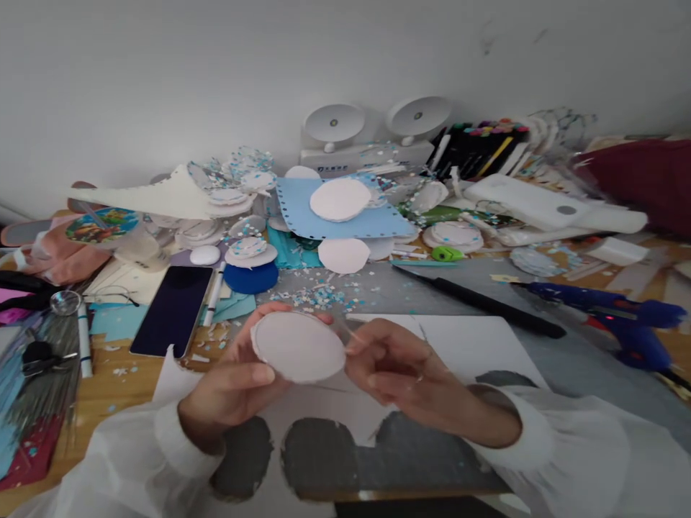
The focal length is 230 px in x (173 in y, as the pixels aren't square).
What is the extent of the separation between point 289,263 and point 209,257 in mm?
128

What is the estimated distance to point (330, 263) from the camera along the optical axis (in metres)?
0.349

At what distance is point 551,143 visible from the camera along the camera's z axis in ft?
1.568

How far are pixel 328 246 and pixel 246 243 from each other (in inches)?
5.16

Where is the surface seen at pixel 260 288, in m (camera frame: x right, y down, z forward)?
(-0.124, 0.058, 0.318)

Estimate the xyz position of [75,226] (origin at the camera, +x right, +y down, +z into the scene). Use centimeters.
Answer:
(-32.6, -5.3, 19.7)

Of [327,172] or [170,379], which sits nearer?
[170,379]

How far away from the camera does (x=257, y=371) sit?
0.453 feet

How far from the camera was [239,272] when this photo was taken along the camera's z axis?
318 millimetres

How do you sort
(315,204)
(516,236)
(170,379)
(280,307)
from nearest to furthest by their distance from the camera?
1. (280,307)
2. (170,379)
3. (315,204)
4. (516,236)

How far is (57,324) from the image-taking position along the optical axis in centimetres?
22.1

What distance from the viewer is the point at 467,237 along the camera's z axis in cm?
42.4

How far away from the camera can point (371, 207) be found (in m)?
0.383

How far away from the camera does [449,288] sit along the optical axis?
14.93 inches

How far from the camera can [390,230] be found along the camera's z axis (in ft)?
1.183

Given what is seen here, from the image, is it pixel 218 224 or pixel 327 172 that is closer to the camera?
pixel 218 224

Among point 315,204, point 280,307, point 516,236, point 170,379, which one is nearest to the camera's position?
point 280,307

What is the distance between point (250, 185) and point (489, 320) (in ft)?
1.327

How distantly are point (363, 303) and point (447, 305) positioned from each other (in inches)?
4.28

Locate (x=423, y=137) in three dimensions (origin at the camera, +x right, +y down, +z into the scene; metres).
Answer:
(0.133, -0.297, 0.482)

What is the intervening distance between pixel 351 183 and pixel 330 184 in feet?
0.098

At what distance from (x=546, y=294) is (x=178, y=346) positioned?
46.2cm

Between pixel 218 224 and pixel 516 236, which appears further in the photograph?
pixel 516 236
